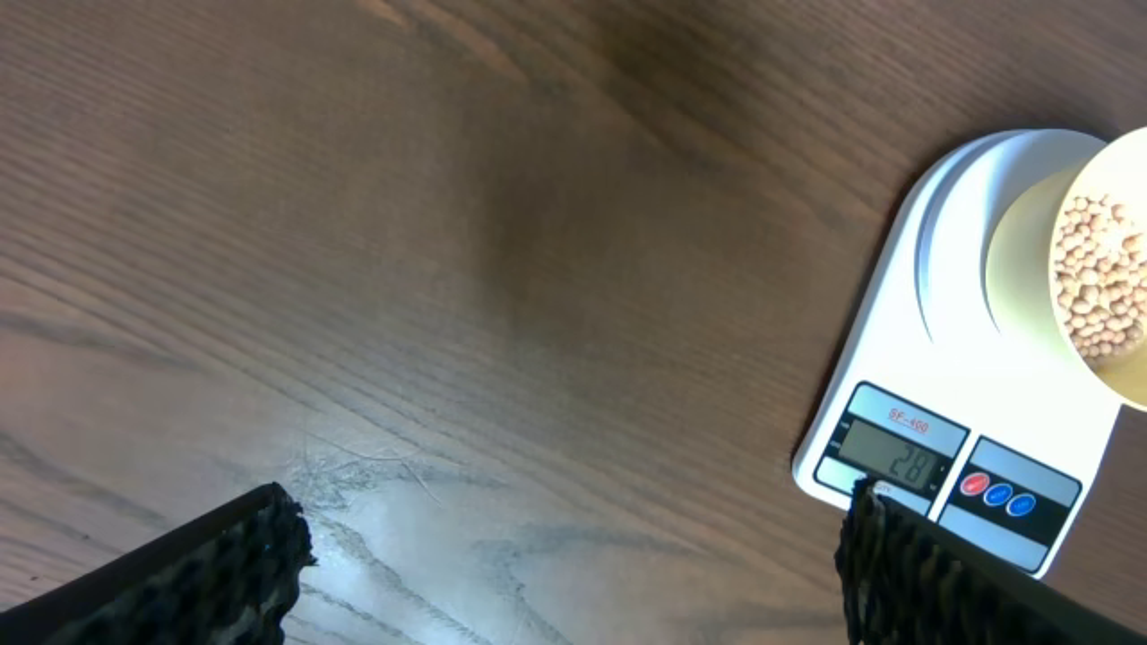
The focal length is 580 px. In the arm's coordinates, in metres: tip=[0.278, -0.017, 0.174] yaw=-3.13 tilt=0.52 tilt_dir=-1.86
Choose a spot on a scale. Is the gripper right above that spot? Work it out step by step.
Scale: pixel (954, 414)
Where the gripper would land: (508, 410)
Gap right in the image ≈ 0.219 m
Gap up in the image ≈ -0.002 m
Image right, in the arm's axes = (cos(yaw), sin(yaw)) = (cos(-3.13), sin(-3.13)) = (-1.000, -0.012)
Image up, in the arm's axes = (-sin(yaw), cos(yaw)) = (0.012, -1.000)
Move = gap right × image right + gap up × image up = 0.219 × (-1.000, -0.012) + (-0.002) × (0.012, -1.000) = (-0.219, -0.001) m
Goal = tip + move = (0.278, -0.017) + (-0.219, -0.001) = (0.059, -0.018) m
Distance to move = √((-0.219)² + (-0.001)²) = 0.219 m
Lined up (within 0.02 m)? 0.219 ≥ 0.02, so no
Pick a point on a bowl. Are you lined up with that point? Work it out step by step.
Bowl: pixel (1029, 292)
Where the gripper would land: (508, 410)
Gap right in the image ≈ 0.210 m
Gap up in the image ≈ 0.055 m
Image right, in the arm's axes = (cos(yaw), sin(yaw)) = (cos(-3.13), sin(-3.13)) = (-1.000, -0.012)
Image up, in the arm's axes = (-sin(yaw), cos(yaw)) = (0.012, -1.000)
Move = gap right × image right + gap up × image up = 0.210 × (-1.000, -0.012) + 0.055 × (0.012, -1.000) = (-0.209, -0.058) m
Goal = tip + move = (0.278, -0.017) + (-0.209, -0.058) = (0.069, -0.075) m
Distance to move = √((-0.209)² + (-0.058)²) = 0.217 m
Lined up (within 0.02 m)? 0.217 ≥ 0.02, so no
